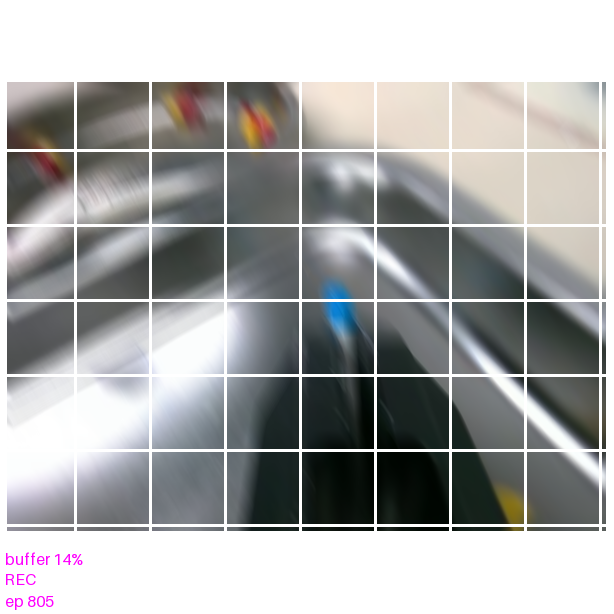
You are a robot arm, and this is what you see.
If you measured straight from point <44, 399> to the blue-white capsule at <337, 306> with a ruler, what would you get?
102 mm
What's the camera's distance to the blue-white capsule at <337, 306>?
107 mm
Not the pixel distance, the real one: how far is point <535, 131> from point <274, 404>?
190 mm
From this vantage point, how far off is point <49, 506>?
101 mm
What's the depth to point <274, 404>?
70 mm
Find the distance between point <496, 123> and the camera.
182 mm
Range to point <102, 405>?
117 mm
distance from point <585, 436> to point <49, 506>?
148 mm
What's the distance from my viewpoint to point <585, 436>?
95 mm
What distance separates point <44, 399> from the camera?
120 mm
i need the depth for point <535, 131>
175 mm
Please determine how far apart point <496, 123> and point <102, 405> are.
215 mm
